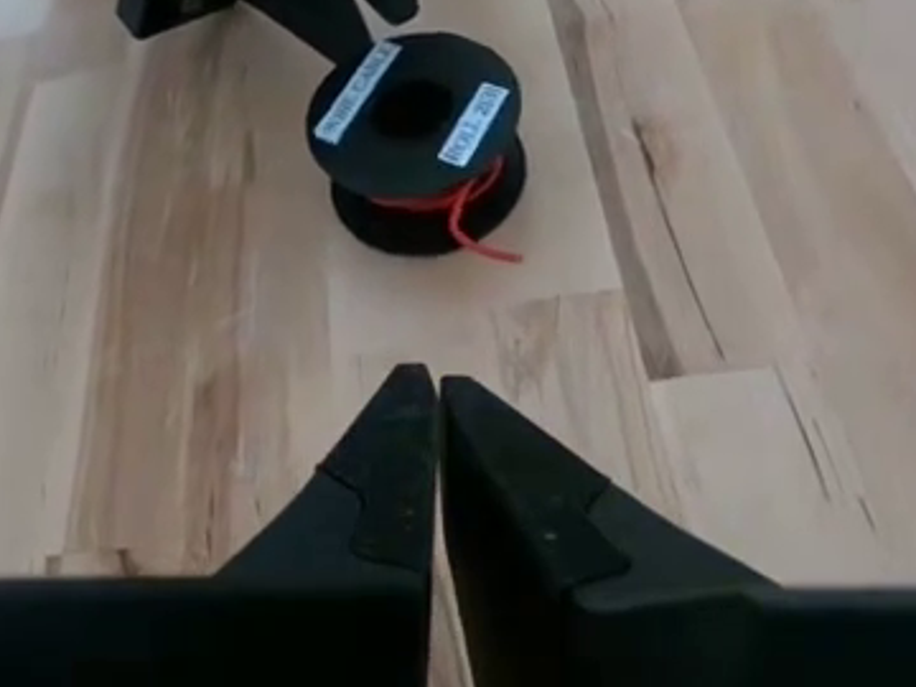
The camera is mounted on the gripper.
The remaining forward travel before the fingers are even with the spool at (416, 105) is 166 millimeters.
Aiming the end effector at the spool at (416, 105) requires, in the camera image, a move up.
